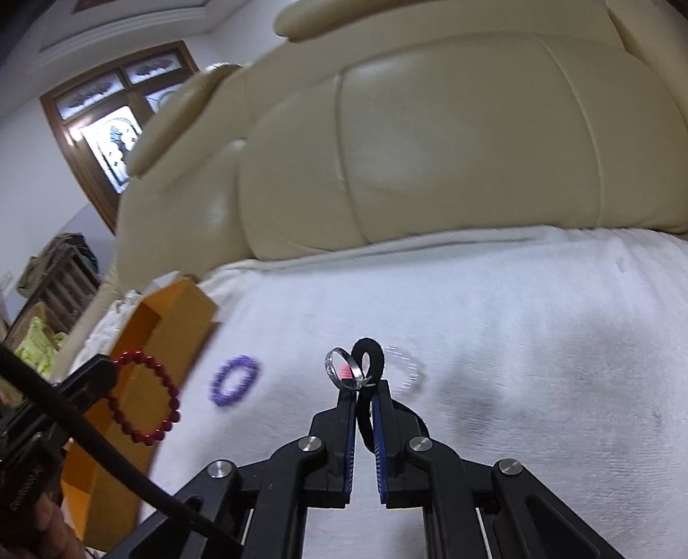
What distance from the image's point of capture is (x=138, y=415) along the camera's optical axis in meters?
0.229

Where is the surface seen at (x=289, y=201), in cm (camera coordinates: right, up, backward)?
(-7.4, 10.7, -38.3)

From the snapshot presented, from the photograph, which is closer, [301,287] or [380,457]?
[380,457]

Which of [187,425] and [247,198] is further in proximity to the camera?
[247,198]

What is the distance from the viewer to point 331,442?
76 millimetres

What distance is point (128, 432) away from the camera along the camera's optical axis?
133 mm

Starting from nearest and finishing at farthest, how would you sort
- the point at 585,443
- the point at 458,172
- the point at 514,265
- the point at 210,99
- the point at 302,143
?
the point at 585,443 < the point at 514,265 < the point at 458,172 < the point at 302,143 < the point at 210,99

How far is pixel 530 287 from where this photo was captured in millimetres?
199

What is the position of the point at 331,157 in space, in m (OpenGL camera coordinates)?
(-0.016, 0.148, -0.329)

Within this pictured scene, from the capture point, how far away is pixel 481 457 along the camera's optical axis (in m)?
0.124

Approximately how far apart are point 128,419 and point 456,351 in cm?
32.4

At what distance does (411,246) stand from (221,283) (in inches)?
12.72

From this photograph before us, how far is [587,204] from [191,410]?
18.10 inches

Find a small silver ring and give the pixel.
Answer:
[342,371]

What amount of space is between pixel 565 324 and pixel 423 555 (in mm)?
174

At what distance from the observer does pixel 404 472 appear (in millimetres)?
65

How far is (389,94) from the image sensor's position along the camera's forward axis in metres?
0.284

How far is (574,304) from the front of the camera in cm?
16.6
